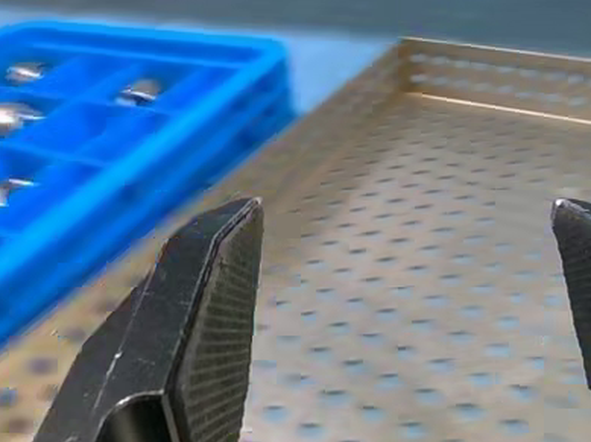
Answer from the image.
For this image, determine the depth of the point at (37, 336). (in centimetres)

20.4 cm, roughly.

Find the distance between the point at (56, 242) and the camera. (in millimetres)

Roughly 228 mm.

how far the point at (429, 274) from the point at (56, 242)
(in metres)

~0.154 m

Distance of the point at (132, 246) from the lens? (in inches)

It's 10.4 in away.

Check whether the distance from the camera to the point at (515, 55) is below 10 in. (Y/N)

N

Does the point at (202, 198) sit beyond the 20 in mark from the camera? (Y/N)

N

